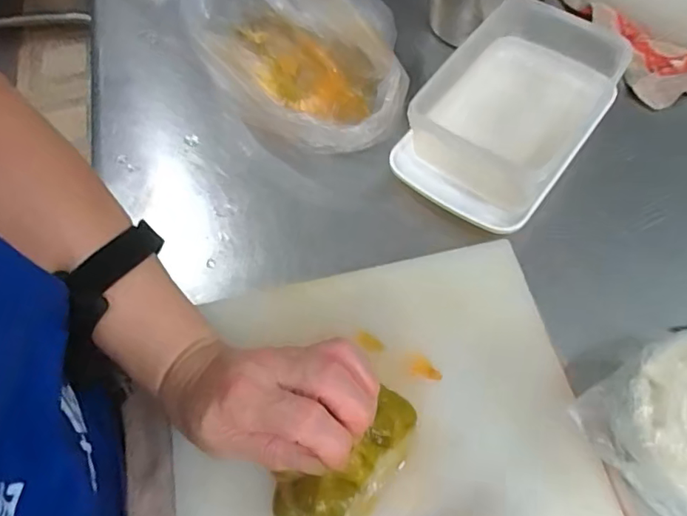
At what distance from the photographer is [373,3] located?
1.662 ft

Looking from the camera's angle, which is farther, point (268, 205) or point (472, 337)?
point (268, 205)

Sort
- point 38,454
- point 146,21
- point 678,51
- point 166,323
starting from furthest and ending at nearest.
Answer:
point 146,21 > point 678,51 > point 166,323 > point 38,454

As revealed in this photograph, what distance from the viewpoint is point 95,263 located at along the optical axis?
0.33 meters

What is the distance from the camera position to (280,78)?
0.52 m

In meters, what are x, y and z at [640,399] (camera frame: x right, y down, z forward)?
(0.179, 0.085, 0.296)

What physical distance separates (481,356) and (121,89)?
0.46m

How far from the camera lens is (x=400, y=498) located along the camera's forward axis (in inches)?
12.56

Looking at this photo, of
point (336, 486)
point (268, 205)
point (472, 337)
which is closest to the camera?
point (336, 486)

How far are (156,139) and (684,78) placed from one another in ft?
1.74

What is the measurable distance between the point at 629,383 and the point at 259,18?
516mm

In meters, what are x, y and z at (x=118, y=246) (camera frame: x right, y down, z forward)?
(-0.145, -0.007, 0.339)

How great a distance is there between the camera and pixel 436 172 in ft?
1.52

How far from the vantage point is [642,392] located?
0.981ft

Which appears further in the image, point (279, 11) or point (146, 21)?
point (146, 21)

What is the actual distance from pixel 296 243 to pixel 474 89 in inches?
9.98

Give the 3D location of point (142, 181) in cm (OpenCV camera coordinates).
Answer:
(-18.6, -7.0, 48.7)

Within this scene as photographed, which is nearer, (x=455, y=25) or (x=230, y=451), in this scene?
(x=230, y=451)

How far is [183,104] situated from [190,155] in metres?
0.08

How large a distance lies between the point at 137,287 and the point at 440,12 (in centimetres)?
40.7

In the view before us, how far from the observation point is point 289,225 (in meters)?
0.46

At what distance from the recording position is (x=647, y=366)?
1.001 feet

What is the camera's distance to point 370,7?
49.4 cm
